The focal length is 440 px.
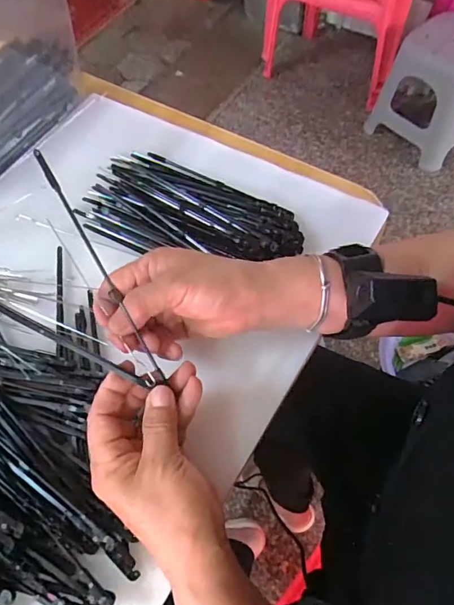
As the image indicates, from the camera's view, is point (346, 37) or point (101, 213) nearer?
point (101, 213)

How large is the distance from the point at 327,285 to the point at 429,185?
1.376m

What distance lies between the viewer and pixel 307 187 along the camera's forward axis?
1.529ft

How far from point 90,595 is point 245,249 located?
0.293 meters

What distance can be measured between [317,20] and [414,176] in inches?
34.62

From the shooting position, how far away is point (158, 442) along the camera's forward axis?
0.270 m

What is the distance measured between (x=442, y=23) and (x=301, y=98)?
505 mm

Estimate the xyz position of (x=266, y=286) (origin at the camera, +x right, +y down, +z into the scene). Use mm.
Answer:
(30, -8, 324)

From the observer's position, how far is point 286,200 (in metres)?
0.457

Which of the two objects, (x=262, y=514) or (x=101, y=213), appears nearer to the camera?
(x=101, y=213)

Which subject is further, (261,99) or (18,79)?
(261,99)

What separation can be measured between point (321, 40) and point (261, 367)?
6.410 ft

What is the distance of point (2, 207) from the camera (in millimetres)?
468

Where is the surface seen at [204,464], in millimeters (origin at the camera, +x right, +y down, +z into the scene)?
(-17, 125, 319)

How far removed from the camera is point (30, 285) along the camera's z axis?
0.398 meters

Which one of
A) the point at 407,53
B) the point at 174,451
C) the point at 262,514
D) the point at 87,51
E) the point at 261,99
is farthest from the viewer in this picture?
the point at 87,51

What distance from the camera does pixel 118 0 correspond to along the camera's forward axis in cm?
223.8

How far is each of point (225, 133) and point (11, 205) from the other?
0.244 metres

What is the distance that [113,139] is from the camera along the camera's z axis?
512mm

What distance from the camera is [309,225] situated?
0.445 metres

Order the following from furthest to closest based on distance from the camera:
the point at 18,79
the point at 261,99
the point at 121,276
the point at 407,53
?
the point at 261,99 > the point at 407,53 > the point at 18,79 > the point at 121,276

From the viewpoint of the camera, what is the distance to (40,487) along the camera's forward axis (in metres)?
0.291

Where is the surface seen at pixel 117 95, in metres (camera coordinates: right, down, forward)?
(-0.134, -0.245, 0.583)
